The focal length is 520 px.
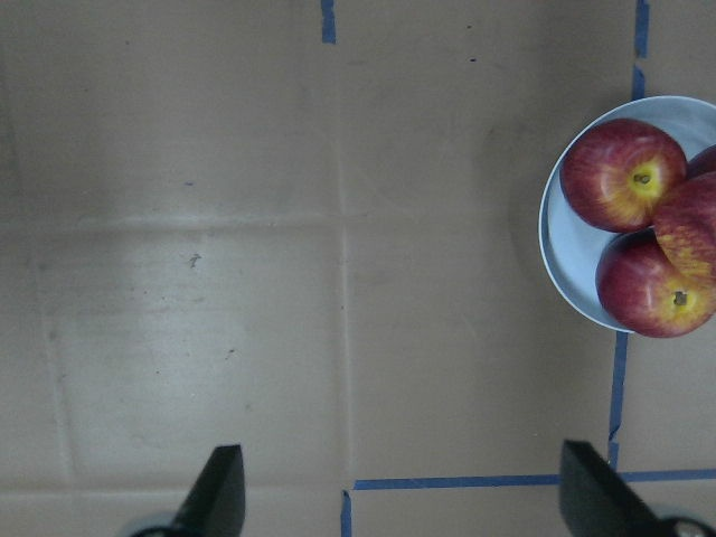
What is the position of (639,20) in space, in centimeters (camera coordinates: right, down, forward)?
(20.9, -18.6, 38.5)

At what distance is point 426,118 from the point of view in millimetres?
399

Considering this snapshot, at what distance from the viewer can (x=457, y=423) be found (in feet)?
1.480

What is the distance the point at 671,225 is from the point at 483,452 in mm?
246

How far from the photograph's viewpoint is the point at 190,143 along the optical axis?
0.402 metres

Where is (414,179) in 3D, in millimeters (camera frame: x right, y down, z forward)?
(43, -71, 408)

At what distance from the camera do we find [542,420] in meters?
0.451

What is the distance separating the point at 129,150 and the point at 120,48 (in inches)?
2.93

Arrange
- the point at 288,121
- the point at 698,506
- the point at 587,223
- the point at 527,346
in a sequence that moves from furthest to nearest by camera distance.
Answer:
the point at 698,506, the point at 527,346, the point at 288,121, the point at 587,223

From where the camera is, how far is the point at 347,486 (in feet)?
1.518

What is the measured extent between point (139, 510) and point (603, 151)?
0.480 metres

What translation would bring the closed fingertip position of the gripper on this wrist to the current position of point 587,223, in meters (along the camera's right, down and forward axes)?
(0.151, -0.091, 0.211)

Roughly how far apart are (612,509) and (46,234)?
43.7 cm

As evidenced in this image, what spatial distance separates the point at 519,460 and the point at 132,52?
460 mm

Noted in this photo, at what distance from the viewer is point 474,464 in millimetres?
460

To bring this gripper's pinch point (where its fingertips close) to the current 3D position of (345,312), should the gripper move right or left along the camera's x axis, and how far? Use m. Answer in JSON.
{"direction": "left", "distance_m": 0.024}

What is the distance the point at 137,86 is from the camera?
39.3cm

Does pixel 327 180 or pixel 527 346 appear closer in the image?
pixel 327 180

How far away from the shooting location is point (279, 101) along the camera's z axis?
39.6 centimetres

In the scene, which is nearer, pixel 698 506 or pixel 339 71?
pixel 339 71

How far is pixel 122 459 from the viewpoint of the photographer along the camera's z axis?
1.494 feet

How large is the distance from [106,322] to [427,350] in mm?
268

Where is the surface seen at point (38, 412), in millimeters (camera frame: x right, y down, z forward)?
(-276, 122, 446)

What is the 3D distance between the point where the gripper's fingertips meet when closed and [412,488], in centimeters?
33.5

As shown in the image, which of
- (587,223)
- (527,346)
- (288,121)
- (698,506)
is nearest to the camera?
(587,223)

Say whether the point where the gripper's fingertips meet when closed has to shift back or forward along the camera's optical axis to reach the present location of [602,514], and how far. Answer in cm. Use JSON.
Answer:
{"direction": "back", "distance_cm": 4.1}
